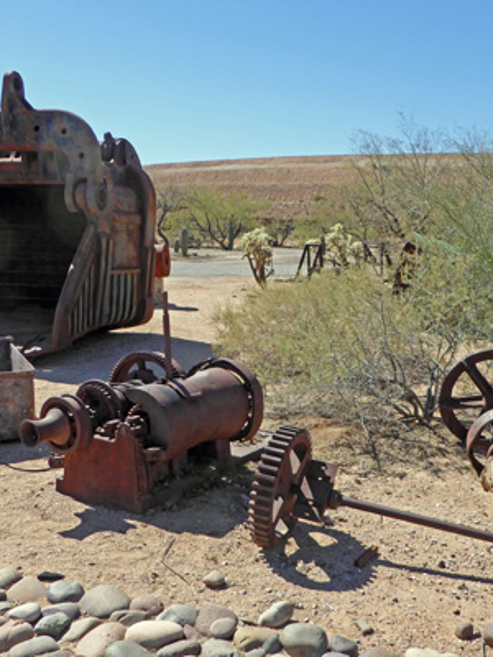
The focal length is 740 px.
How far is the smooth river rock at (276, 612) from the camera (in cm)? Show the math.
Endpoints: (264, 626), (292, 602)
Real size ~ 16.1 cm
Size in pixels = sqrt((292 - 264)**2 + (626 - 602)**2) = 37 px
Depth = focal length * real size / size in pixels = 740 * 16.1 / 37 = 322.0 cm
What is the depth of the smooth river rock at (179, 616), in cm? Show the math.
Endpoints: (157, 615), (194, 623)
Real size ~ 16.4 cm
Size in pixels = sqrt((194 - 157)**2 + (623 - 615)**2) = 38 px
Depth = focal length * real size / size in pixels = 740 * 16.4 / 38 = 319.4 cm
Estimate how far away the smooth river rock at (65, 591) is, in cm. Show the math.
Endpoints: (46, 592), (84, 590)
Real size ~ 17.4 cm
Size in pixels = sqrt((84 - 46)**2 + (592 - 590)**2) = 38 px
Depth = focal length * real size / size in pixels = 740 * 17.4 / 38 = 338.8 cm
